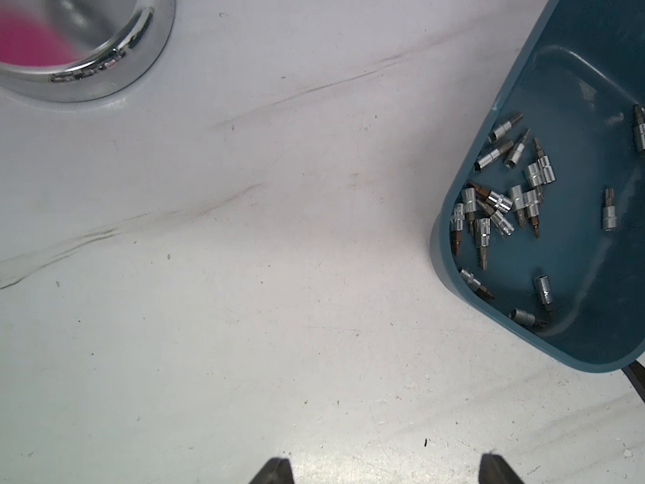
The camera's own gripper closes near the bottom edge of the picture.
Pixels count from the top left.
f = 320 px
[request] Which way is the teal storage box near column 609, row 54 from the hand, and how far along each of the hand's axes? Report lengths in centimetres. Use signs: + is right and up and forward.
[reply] (20.0, 12.9, 25.7)
